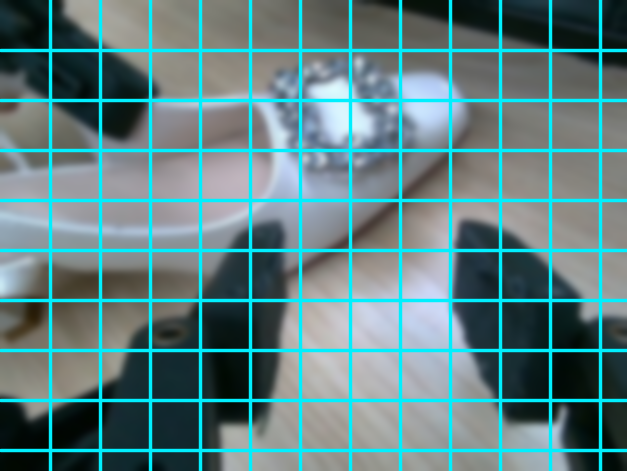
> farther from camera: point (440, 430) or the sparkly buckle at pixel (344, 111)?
sparkly buckle at pixel (344, 111)
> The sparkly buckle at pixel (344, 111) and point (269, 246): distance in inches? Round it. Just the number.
3
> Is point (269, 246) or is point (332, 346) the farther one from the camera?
point (332, 346)
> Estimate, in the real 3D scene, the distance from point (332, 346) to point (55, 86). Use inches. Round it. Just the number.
5
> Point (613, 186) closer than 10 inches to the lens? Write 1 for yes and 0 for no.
1
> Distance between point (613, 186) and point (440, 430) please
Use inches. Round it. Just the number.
4
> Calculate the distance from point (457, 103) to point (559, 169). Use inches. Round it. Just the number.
2
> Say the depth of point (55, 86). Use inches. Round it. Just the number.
6
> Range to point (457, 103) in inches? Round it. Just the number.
7
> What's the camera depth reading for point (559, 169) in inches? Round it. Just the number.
6
